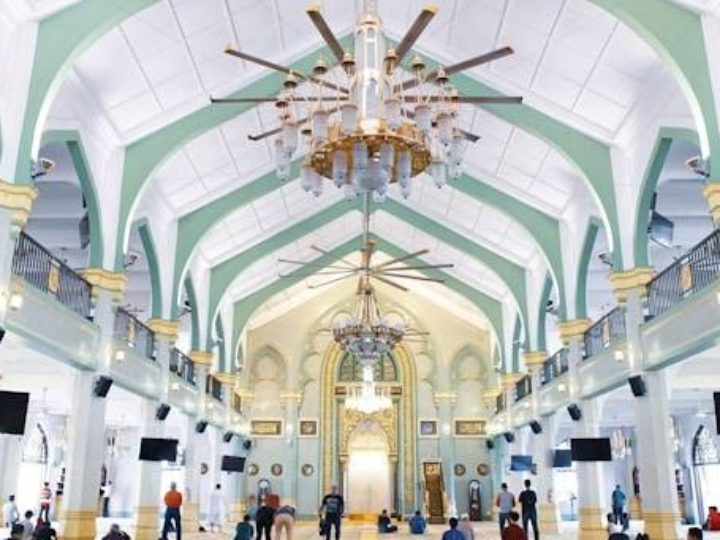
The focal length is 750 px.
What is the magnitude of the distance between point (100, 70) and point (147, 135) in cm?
175

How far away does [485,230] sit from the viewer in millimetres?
17390

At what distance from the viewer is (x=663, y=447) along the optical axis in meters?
10.1

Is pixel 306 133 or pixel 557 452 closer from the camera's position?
pixel 306 133

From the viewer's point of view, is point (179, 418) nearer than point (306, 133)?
No

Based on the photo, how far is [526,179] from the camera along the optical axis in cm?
1416

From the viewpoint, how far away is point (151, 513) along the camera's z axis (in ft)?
44.7

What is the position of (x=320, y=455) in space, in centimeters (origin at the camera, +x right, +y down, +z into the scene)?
(-122, 574, 2328)

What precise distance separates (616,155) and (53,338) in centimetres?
845

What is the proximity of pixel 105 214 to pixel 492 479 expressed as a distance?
15.8m

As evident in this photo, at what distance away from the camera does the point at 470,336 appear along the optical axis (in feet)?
79.6

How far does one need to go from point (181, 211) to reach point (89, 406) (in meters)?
4.96

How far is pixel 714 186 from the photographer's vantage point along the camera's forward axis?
774 cm

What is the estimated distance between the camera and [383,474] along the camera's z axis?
76.3 feet

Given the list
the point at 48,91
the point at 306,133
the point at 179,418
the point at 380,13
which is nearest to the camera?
the point at 306,133

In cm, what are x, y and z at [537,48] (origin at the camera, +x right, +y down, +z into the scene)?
(248, -309, 1035)

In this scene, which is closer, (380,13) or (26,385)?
(380,13)

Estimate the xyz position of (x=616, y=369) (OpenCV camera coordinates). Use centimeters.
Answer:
(404, 157, 1174)

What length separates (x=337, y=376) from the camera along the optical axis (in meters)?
24.2

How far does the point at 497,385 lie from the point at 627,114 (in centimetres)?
1359

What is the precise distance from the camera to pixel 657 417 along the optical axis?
10.3 m

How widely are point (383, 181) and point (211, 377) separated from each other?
12.9 m

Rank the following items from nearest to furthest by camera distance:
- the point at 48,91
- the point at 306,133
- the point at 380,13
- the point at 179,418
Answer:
the point at 306,133 → the point at 48,91 → the point at 380,13 → the point at 179,418
